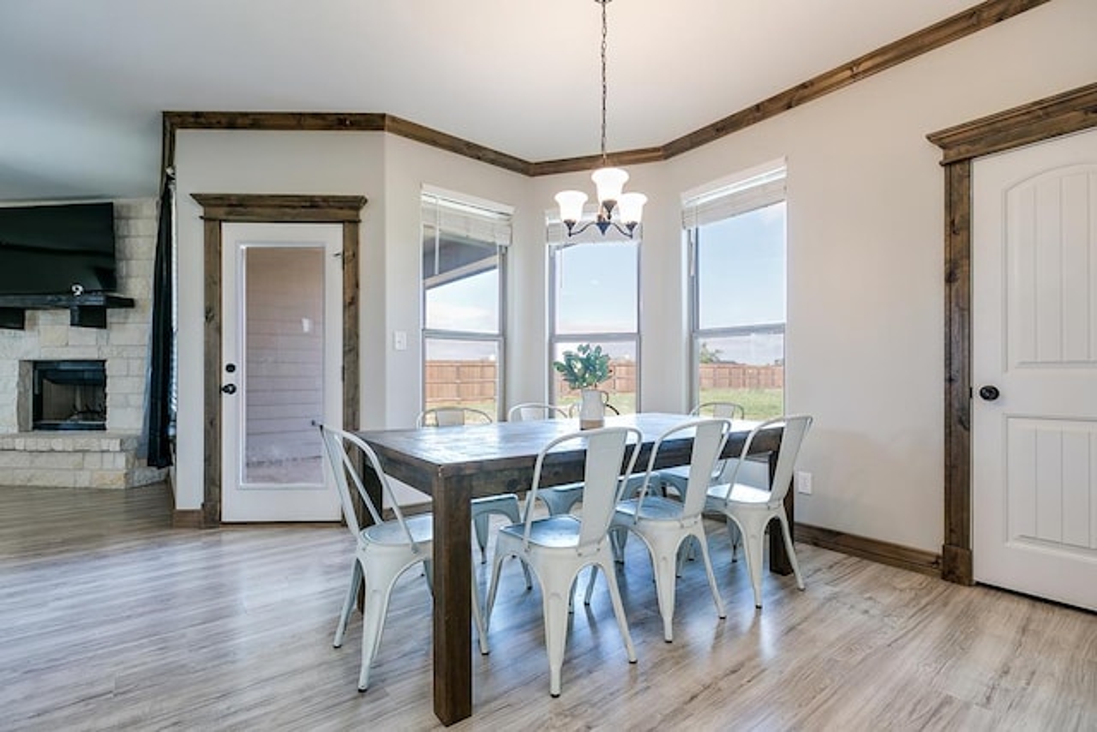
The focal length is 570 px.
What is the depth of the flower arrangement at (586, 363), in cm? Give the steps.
Endpoints: (552, 366), (611, 366)
True size: about 32.0 cm
Apparent size = 611 - 552 = 59 px
Depth = focal length * true size / apparent size = 570 * 32.0 / 59 = 309.2 cm
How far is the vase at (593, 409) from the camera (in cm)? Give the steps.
Endpoints: (592, 388), (589, 429)
True size: about 18.5 cm
Apparent size = sqrt((592 - 589)^2 + (429 - 388)^2) = 41 px
Depth = focal length * true size / apparent size = 570 * 18.5 / 41 = 257.2 cm
